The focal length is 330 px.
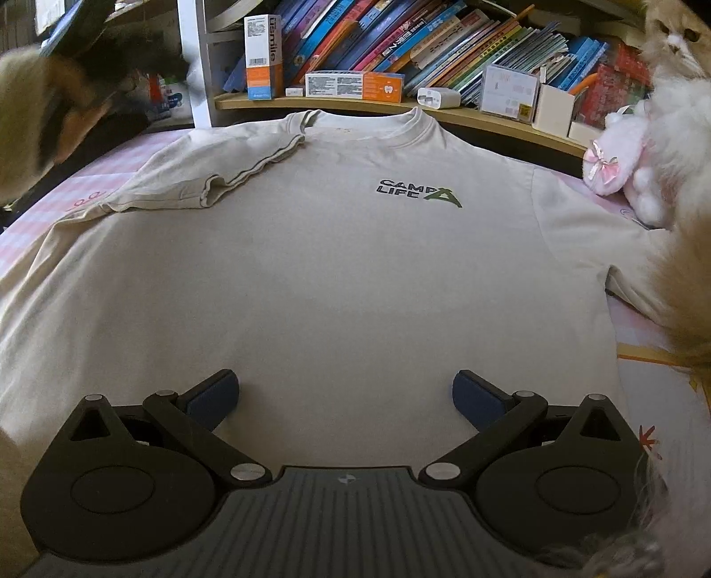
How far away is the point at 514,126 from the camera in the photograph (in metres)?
0.379

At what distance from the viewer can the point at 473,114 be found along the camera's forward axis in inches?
15.54

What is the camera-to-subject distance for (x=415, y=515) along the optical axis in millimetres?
44

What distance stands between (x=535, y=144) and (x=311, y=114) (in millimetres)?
319

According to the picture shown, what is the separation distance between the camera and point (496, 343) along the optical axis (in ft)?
0.559

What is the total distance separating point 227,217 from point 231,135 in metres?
0.231

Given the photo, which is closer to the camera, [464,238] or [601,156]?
[464,238]

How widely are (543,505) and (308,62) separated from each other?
1.891 feet

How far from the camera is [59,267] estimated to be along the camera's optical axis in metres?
0.217

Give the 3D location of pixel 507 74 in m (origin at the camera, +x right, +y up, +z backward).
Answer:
(0.230, 0.312, -0.351)

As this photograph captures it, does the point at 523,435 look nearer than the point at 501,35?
Yes

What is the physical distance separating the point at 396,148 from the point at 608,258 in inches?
10.16

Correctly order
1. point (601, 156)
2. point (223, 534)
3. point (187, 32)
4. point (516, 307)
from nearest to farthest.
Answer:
point (223, 534) < point (516, 307) < point (601, 156) < point (187, 32)

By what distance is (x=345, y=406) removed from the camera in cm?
14.4

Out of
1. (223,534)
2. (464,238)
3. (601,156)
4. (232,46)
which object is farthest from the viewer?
(232,46)

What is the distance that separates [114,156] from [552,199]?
643 millimetres

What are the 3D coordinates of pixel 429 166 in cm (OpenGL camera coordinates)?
(9.0, 13.9, -32.9)

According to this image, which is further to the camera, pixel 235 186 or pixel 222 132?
pixel 222 132

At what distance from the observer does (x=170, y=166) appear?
0.330 metres

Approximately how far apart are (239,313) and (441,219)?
0.170 meters

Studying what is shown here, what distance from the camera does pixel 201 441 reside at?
0.208ft

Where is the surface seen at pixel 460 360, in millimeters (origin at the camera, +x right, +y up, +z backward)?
(60, -34, -163)

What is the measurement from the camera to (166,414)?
0.238ft
